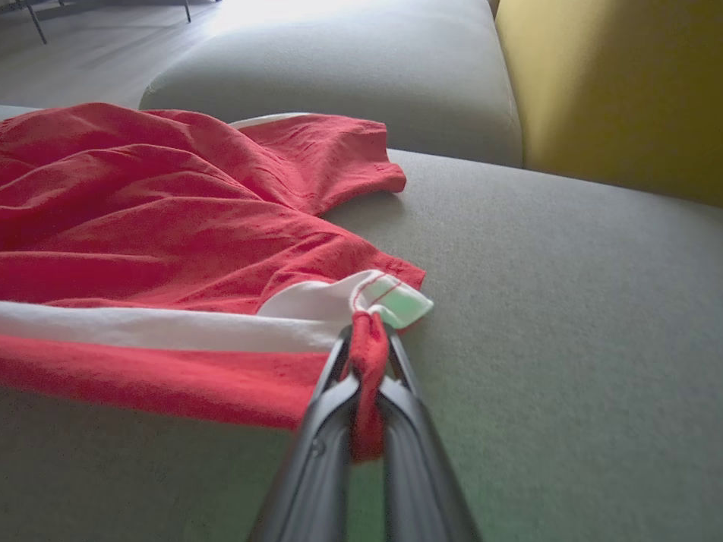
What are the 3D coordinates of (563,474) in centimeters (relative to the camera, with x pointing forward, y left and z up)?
(15.1, -8.6, -8.6)

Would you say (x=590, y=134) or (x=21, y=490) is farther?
(x=590, y=134)

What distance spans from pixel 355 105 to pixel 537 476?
50.1cm

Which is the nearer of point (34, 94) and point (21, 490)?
point (21, 490)

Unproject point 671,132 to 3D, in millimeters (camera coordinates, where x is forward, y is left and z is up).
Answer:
(400, -331, 148)

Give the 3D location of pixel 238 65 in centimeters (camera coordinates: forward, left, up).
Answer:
(59.4, 18.7, 31.3)

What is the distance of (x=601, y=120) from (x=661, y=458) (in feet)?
1.31

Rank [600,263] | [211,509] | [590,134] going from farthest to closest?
[590,134]
[600,263]
[211,509]

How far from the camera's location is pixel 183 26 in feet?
8.09

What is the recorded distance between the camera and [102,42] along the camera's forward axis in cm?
217.7

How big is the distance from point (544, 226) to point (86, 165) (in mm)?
304

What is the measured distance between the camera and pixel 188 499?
14.2 centimetres

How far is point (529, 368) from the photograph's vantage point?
0.19 metres

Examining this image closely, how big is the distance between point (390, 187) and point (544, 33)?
524 millimetres

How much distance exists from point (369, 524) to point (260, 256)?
0.13 metres

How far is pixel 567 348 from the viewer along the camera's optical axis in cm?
19.8

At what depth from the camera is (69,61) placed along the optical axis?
1910 mm

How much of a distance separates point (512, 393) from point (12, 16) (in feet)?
9.77

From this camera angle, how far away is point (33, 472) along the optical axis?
148 mm

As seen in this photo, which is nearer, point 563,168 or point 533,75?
point 563,168

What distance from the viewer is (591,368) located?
189 mm

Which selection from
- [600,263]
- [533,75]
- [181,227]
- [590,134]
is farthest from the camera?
[533,75]

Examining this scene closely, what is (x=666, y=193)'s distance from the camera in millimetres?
434
